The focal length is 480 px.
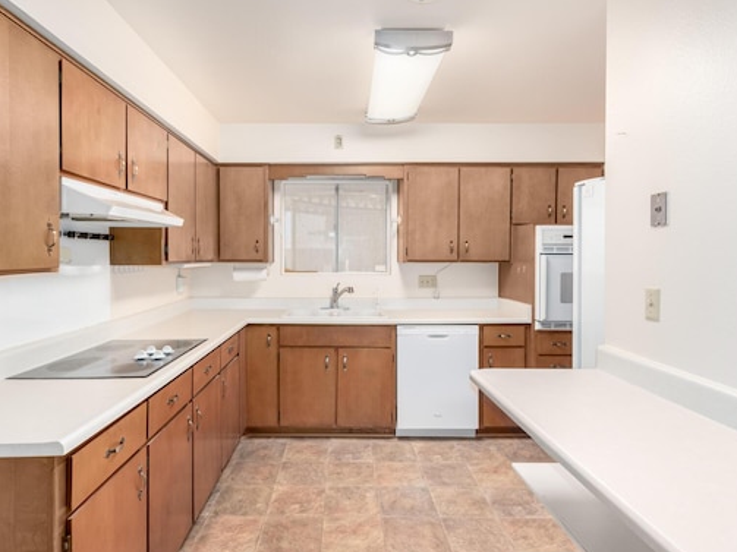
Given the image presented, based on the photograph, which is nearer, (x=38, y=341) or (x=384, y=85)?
(x=38, y=341)

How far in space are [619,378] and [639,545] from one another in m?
0.63

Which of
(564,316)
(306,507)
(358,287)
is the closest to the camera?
(306,507)

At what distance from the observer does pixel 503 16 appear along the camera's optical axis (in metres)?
2.27

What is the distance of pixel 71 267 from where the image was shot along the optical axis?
225 cm

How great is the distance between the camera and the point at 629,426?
1337 mm

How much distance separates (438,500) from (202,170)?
2772 mm

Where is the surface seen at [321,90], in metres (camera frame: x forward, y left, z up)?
(3.18, 0.32, 1.25)

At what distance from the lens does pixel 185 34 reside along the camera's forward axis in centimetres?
235

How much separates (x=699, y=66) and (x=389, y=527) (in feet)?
7.81

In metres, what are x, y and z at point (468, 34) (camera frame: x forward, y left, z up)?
(2.43, -0.49, 1.21)

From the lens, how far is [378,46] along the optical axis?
2309mm

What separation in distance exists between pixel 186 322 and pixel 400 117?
2.10m

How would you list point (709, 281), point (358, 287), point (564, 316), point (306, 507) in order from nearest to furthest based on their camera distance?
point (709, 281), point (306, 507), point (564, 316), point (358, 287)

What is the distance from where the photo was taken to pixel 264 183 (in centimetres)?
392

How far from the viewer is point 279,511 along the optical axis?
8.63 ft

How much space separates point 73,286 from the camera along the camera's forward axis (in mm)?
2340

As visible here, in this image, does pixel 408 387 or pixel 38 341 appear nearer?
pixel 38 341

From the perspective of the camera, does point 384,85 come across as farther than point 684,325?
Yes

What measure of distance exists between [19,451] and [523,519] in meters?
2.46

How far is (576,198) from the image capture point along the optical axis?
2.61 meters

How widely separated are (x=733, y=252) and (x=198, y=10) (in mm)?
2258

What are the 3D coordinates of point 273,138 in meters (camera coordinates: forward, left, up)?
(3.97, 0.81, 1.16)
